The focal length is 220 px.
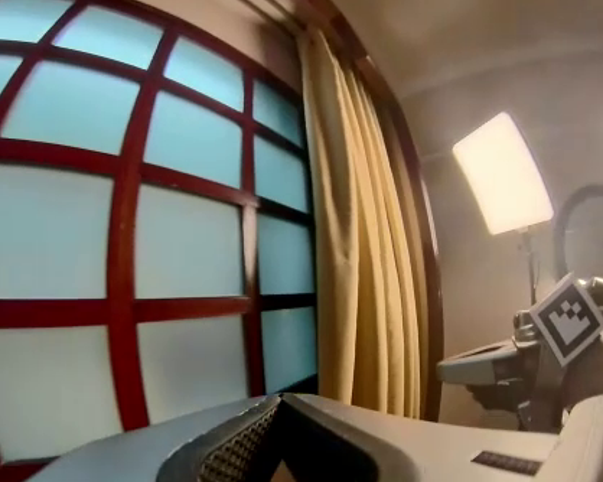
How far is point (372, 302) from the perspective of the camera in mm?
584

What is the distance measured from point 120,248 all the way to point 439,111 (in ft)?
6.098

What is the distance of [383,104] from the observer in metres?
1.112

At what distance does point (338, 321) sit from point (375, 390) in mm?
258

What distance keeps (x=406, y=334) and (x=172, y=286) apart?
31.34 inches

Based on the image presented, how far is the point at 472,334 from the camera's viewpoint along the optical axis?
1038 mm

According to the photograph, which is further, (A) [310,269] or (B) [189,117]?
(A) [310,269]

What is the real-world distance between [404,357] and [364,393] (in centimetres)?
28.1

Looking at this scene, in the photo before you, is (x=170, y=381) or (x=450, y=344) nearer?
(x=170, y=381)

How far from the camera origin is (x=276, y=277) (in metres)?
0.559

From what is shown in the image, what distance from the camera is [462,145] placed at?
841mm

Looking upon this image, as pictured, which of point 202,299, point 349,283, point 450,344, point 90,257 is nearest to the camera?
point 90,257

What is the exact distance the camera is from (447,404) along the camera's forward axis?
0.984 m

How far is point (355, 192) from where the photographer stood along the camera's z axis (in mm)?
593

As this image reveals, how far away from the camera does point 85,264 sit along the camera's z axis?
252mm

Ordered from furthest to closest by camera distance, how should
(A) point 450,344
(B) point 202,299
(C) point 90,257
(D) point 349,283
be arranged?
(A) point 450,344 → (D) point 349,283 → (B) point 202,299 → (C) point 90,257

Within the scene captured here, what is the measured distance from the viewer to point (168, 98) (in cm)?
41.4

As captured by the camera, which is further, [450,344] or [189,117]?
[450,344]

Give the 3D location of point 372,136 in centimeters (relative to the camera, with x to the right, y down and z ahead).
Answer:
(27.4, -40.8, 81.7)

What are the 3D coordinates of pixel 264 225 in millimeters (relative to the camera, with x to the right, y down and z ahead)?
(-95, -41, 567)

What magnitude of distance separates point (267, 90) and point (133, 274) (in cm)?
73.1

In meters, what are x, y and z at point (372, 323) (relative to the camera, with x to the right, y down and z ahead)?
(0.205, 0.227, 0.568)

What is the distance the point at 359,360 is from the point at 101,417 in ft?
2.028
